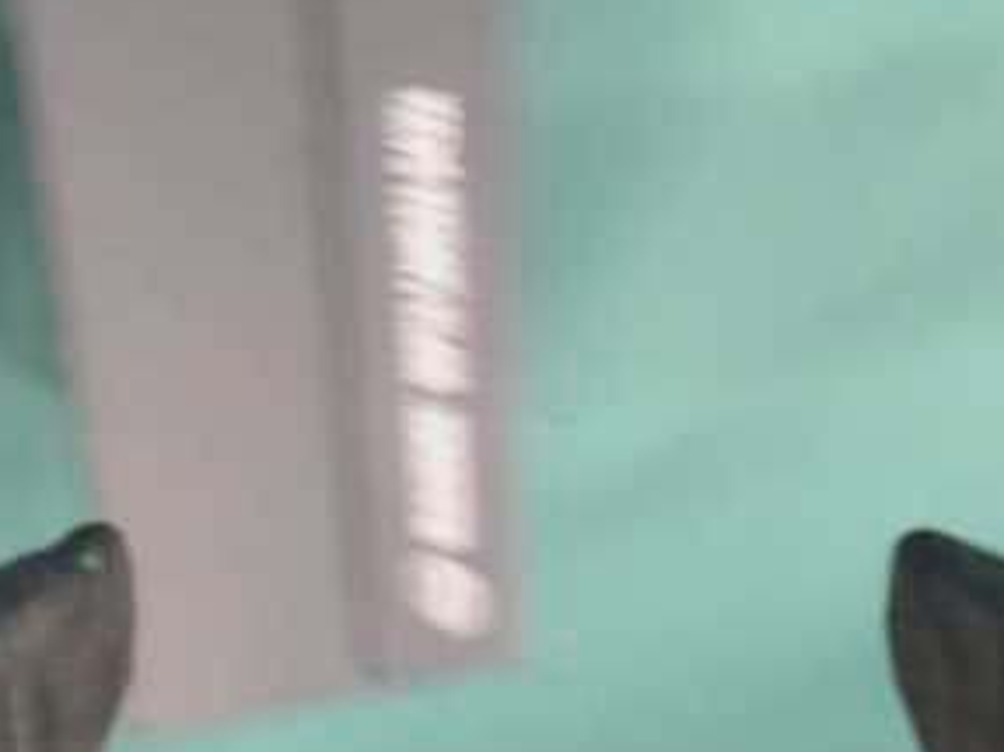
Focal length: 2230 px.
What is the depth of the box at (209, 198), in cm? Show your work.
Physical span: about 5.0 cm
Edges: (48, 206), (495, 186)
Apparent span = sqrt((495 - 48)^2 + (206 - 186)^2) = 447 px
Distance from the camera = focal length * physical span / apparent span = 2230 * 5.0 / 447 = 24.9 cm
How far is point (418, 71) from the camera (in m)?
0.244
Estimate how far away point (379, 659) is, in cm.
28.6
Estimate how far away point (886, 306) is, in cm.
38.1
